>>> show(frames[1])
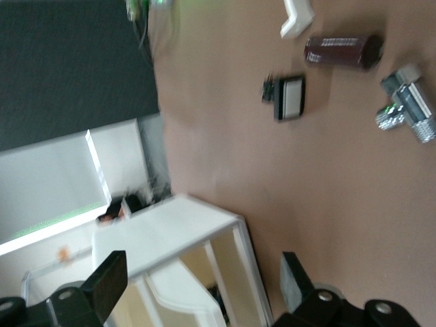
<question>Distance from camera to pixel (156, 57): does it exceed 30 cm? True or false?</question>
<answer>true</answer>
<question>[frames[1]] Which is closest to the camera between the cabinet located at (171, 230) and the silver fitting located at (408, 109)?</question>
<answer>The silver fitting is the nearer one.</answer>
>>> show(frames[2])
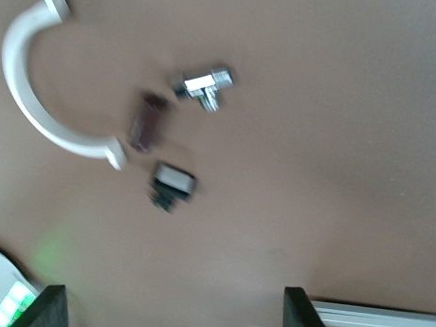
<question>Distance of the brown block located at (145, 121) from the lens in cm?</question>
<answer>About 38.3 cm.</answer>
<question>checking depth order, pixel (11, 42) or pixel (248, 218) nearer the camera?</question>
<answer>Pixel (11, 42), I think.</answer>
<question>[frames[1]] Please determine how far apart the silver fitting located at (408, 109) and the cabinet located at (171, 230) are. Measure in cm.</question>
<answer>My estimate is 47.4 cm.</answer>
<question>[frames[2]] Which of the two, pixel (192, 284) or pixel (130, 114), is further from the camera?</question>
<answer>Probably pixel (192, 284).</answer>
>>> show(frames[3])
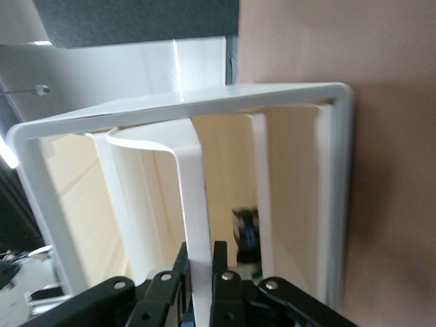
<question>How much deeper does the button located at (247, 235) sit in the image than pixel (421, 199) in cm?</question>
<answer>10.5 cm farther.</answer>
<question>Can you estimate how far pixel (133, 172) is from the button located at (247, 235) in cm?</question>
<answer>Roughly 13.9 cm.</answer>
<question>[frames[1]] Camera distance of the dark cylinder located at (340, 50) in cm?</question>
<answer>It's 22.6 cm away.</answer>
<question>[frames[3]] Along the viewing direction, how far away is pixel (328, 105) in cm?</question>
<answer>Roughly 24.2 cm from the viewpoint.</answer>
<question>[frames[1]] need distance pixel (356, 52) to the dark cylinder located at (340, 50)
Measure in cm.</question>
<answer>I get 1.6 cm.</answer>
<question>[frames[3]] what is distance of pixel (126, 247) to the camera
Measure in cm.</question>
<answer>24.5 cm from the camera.</answer>
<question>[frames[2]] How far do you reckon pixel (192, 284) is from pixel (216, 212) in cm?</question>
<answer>Straight line: 16.4 cm.</answer>
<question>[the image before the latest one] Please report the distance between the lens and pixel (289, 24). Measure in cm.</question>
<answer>About 33.8 cm from the camera.</answer>
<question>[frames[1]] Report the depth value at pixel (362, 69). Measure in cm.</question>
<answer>I'd say 22.1 cm.</answer>
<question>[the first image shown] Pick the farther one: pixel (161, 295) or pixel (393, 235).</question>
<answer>Pixel (161, 295) lies farther out.</answer>
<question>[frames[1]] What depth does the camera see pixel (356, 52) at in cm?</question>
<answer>Approximately 21.4 cm.</answer>
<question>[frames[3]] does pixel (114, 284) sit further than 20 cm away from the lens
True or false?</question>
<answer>false</answer>
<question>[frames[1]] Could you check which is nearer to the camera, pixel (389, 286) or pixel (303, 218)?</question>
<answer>Pixel (389, 286) is closest.</answer>
